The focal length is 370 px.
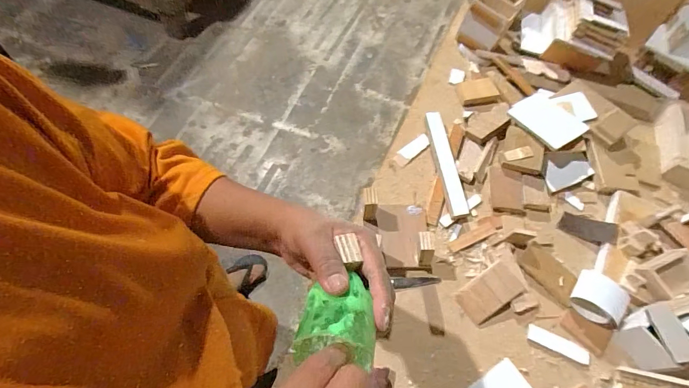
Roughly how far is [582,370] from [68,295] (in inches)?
23.18

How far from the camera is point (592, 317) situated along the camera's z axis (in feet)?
1.72

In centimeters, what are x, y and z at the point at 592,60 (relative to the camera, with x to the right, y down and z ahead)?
(49.5, -26.6, 73.9)

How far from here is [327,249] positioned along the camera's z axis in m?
0.29

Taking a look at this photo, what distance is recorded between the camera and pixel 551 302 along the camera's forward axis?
1.773ft

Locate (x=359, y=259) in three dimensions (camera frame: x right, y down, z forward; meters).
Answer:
(0.012, 0.054, 0.305)

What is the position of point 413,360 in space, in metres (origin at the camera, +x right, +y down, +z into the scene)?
(0.093, 0.225, 0.499)

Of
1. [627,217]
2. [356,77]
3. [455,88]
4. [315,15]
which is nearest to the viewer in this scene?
[627,217]

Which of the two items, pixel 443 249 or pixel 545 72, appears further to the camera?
pixel 545 72

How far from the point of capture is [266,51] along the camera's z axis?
2.07 metres

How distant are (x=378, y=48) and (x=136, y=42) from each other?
1325 mm

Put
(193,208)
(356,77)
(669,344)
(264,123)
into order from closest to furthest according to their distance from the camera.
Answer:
(193,208), (669,344), (264,123), (356,77)

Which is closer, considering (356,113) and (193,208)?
(193,208)

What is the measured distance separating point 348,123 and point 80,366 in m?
1.66

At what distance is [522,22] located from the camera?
32.21 inches

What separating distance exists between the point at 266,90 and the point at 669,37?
1617mm

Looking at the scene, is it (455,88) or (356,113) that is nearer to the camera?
(455,88)

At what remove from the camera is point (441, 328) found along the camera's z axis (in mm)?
521

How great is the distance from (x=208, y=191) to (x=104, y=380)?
19.4 centimetres

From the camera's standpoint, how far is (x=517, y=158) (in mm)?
626

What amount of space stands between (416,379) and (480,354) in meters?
0.10

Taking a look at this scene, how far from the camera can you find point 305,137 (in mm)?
1765

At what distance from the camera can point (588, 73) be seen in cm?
78.2
